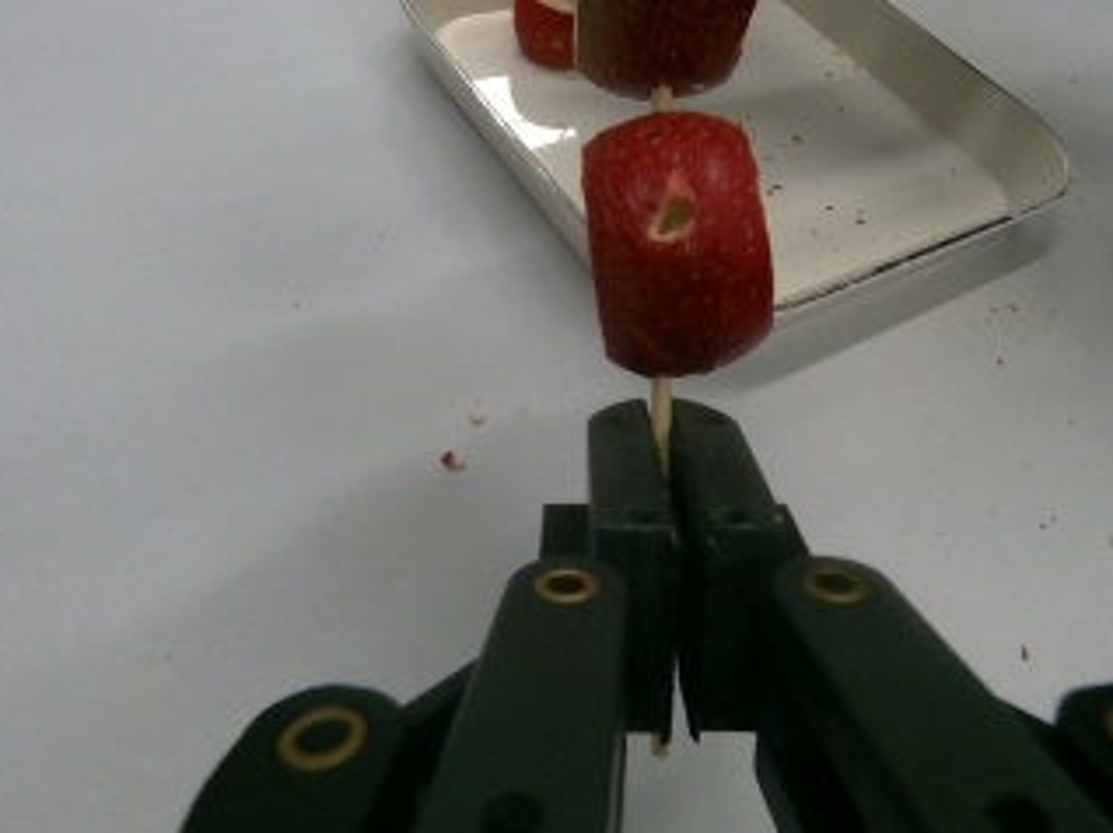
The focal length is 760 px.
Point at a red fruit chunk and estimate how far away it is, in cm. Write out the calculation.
Location: (677, 229)
Edges: (660, 112), (697, 372)
Apparent size = √((697 - 660)² + (372 - 112)²) = 263 px
Actual size ≈ 2.8 cm
Depth = focal length · actual size / apparent size = 760 · 2.8 / 263 = 8.1 cm
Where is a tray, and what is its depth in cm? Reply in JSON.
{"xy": [908, 162], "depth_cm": 22.0}
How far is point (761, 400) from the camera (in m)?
0.162
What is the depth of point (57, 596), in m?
0.116
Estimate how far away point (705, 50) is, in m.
0.089
